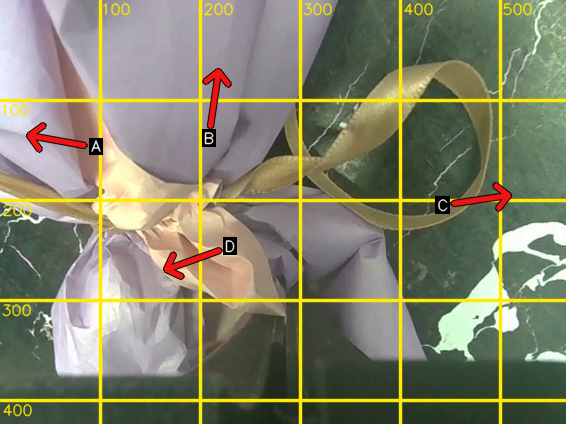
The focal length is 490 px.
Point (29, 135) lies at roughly 0.078 m from the camera.
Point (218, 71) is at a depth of 0.082 m.
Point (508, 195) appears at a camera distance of 0.125 m.
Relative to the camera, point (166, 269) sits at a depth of 0.110 m.
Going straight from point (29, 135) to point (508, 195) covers 0.110 m.
